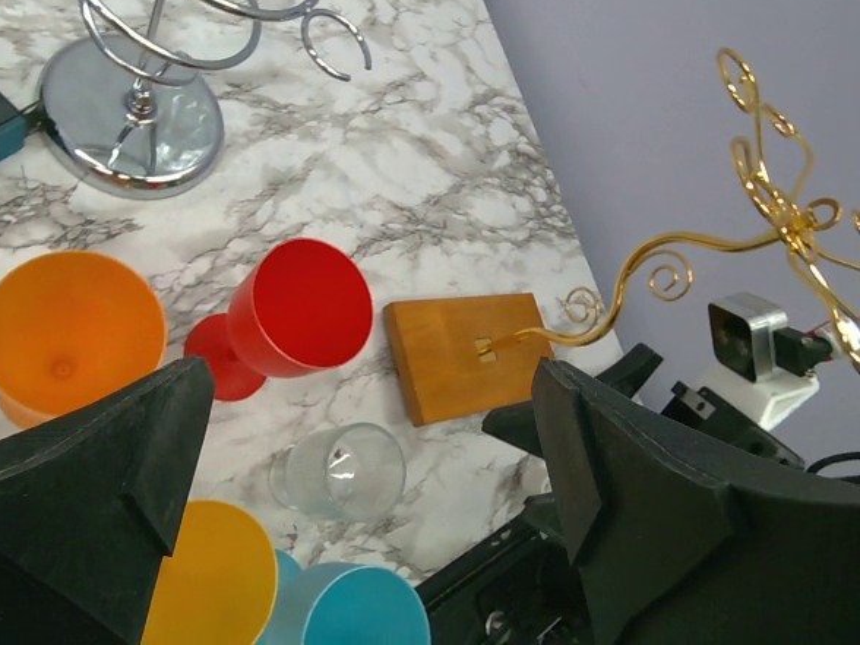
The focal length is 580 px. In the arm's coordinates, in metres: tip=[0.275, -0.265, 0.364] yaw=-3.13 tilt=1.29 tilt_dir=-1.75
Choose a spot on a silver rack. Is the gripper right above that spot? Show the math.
Silver rack: at (133, 119)
Spot straight below the gripper: (130, 466)
Offset right in the image: about -0.045 m
Offset up in the image: about 0.273 m
Image right, in the arm's axes = (cos(yaw), sin(yaw)) = (cos(-3.13), sin(-3.13)) = (-1.000, -0.012)
Image up, in the arm's axes = (-sin(yaw), cos(yaw)) = (0.012, -1.000)
Move = offset right * image right + offset up * image up = -0.045 * (-1.000, -0.012) + 0.273 * (0.012, -1.000) = (0.048, -0.272) m
New position = tip + move = (0.275, -0.265) + (0.048, -0.272) = (0.323, -0.537) m
Distance to move = sqrt(0.048^2 + (-0.272)^2) = 0.276 m
Lined up (within 0.02 m)? 0.276 >= 0.02, so no
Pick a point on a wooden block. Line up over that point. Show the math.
Wooden block: at (448, 382)
Spot straight below the gripper: (130, 466)
Offset right in the image: about 0.275 m
Offset up in the image: about 0.091 m
Image right, in the arm's axes = (cos(yaw), sin(yaw)) = (cos(-3.13), sin(-3.13)) = (-1.000, -0.012)
Image up, in the arm's axes = (-sin(yaw), cos(yaw)) = (0.012, -1.000)
Move = offset right * image right + offset up * image up = 0.275 * (-1.000, -0.012) + 0.091 * (0.012, -1.000) = (-0.274, -0.094) m
New position = tip + move = (0.275, -0.265) + (-0.274, -0.094) = (0.001, -0.359) m
Distance to move = sqrt((-0.274)^2 + (-0.094)^2) = 0.290 m
Lined up already (within 0.02 m)? 0.290 >= 0.02, so no
